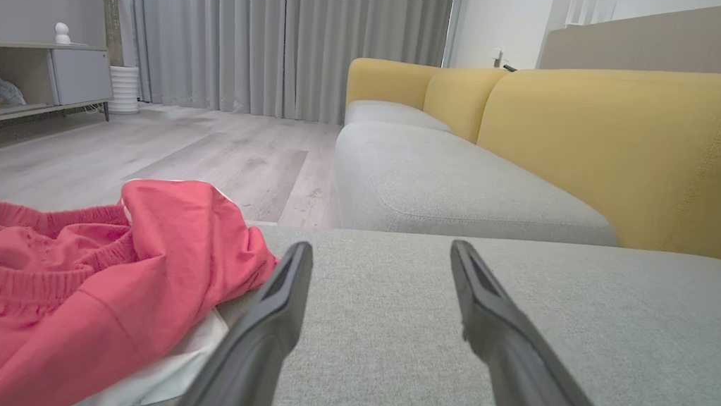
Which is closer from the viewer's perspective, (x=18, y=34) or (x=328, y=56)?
(x=18, y=34)

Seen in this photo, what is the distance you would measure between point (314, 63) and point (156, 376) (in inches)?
145.62

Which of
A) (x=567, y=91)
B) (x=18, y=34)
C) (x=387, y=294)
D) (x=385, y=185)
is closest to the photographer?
(x=387, y=294)

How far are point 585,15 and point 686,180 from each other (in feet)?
4.626

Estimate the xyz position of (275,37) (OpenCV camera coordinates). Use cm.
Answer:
(-81.9, -159.6, 345.7)

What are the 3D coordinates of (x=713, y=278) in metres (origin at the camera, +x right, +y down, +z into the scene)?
(0.484, 0.102, 0.424)

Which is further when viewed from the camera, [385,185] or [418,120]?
[418,120]

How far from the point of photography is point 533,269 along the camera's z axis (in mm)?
385

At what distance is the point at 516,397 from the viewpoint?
0.060 metres

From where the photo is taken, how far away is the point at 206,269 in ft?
0.771

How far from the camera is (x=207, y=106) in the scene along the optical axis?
11.915ft

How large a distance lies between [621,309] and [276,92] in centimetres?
370.0

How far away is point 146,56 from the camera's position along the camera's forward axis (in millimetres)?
3437

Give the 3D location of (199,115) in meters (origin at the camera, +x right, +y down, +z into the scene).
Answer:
(-1.435, -0.777, 3.198)

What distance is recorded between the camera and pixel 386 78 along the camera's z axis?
283.5cm

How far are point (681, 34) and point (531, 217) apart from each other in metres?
0.885

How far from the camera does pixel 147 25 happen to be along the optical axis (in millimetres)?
3361

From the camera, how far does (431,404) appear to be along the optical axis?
207 millimetres

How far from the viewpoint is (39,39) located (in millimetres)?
2327

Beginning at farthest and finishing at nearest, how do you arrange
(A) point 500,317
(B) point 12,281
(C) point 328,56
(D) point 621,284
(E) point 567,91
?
(C) point 328,56 > (E) point 567,91 > (D) point 621,284 > (B) point 12,281 > (A) point 500,317

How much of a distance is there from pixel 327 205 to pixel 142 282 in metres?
1.365

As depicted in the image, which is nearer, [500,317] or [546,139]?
[500,317]

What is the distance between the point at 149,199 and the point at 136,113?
3319mm
